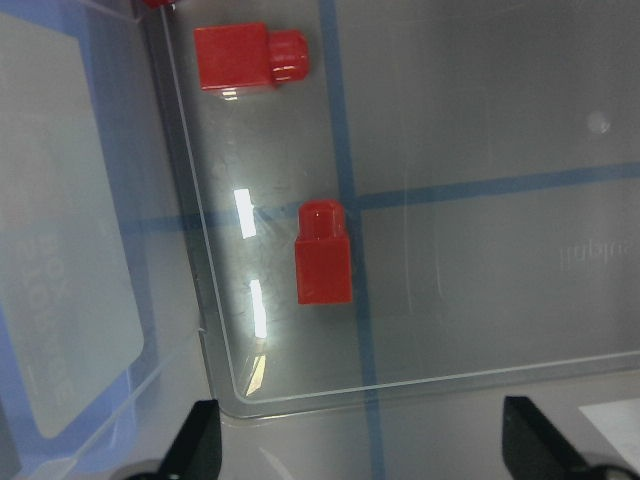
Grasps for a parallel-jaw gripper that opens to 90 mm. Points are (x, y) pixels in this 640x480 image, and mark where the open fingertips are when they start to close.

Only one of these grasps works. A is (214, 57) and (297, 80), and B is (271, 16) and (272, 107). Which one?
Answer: B

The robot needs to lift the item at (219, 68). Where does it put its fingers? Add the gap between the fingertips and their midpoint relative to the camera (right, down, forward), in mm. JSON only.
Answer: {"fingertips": [[253, 14], [264, 112]], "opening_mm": 54, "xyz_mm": [-36, -102, 266]}

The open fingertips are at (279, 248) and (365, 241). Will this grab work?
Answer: Yes

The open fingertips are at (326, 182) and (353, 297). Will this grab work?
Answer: Yes

